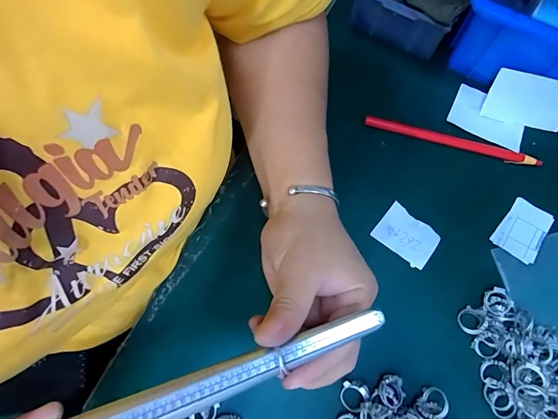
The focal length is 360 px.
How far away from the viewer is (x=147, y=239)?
21.4 centimetres

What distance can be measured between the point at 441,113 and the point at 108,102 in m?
0.299

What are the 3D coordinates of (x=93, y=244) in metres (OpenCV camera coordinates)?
(-0.099, 0.019, 0.199)

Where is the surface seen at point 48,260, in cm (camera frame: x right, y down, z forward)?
(-11.4, 2.5, 18.4)

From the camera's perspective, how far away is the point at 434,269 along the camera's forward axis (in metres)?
0.301

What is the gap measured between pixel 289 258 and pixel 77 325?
138mm

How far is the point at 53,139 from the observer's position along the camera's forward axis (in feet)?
0.486

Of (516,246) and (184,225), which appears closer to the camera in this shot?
(184,225)

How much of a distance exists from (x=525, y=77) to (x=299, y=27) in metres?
0.214

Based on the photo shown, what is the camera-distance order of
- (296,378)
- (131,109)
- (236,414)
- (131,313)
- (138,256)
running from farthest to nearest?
1. (131,313)
2. (236,414)
3. (138,256)
4. (296,378)
5. (131,109)

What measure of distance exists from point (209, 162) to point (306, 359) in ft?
0.400

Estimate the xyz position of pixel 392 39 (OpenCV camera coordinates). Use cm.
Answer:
(11.4, -17.0, 35.1)

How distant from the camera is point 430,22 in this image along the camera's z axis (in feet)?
1.013

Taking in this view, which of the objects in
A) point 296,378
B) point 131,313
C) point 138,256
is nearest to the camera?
point 296,378

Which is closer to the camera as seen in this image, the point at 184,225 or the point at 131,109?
the point at 131,109

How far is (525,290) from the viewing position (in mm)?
290

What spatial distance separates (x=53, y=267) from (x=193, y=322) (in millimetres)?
147

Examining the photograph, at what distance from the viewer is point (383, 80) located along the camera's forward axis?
0.354 meters

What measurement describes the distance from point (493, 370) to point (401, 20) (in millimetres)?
311

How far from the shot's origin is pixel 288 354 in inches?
7.29

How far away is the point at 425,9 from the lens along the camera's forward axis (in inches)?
12.16

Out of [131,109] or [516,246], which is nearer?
[131,109]

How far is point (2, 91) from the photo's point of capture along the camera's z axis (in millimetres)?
126
